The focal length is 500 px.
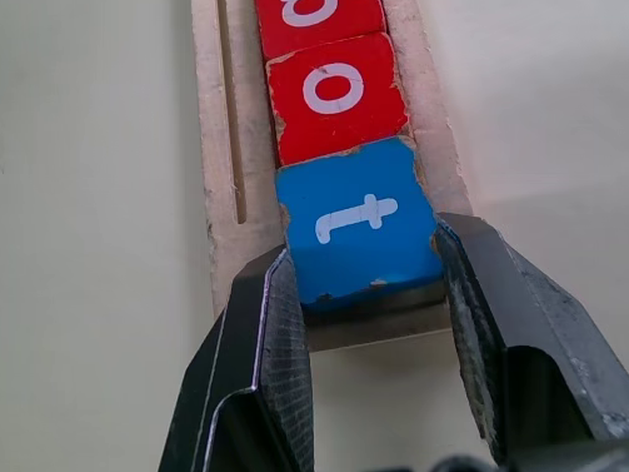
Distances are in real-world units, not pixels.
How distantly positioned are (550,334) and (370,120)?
0.216ft

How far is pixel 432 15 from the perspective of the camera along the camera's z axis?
5.02 inches

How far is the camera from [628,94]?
0.380ft

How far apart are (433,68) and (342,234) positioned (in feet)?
0.169

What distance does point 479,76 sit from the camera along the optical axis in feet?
0.396

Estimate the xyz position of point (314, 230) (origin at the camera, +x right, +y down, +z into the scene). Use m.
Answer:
(0.000, -0.001, 0.101)

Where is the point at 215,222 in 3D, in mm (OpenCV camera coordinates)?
(-23, -3, 115)

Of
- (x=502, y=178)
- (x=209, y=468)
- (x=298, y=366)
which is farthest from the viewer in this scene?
(x=502, y=178)

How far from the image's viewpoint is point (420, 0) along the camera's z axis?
0.425 feet

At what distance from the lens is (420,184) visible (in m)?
0.106

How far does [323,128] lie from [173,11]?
0.062 metres

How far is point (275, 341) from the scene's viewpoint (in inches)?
2.89

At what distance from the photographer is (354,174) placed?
0.108 meters

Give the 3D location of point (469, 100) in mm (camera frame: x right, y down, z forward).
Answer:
(38, -33, 119)

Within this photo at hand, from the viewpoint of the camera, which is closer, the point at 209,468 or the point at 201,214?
the point at 209,468

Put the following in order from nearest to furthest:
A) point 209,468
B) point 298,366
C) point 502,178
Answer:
point 209,468 → point 298,366 → point 502,178

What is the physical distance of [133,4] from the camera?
14.1 centimetres

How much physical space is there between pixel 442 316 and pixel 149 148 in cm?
8.2

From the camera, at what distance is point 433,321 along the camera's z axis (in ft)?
0.342

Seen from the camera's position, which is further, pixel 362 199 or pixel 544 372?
pixel 362 199

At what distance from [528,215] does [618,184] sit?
0.022 meters

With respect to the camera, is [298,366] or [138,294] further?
[138,294]
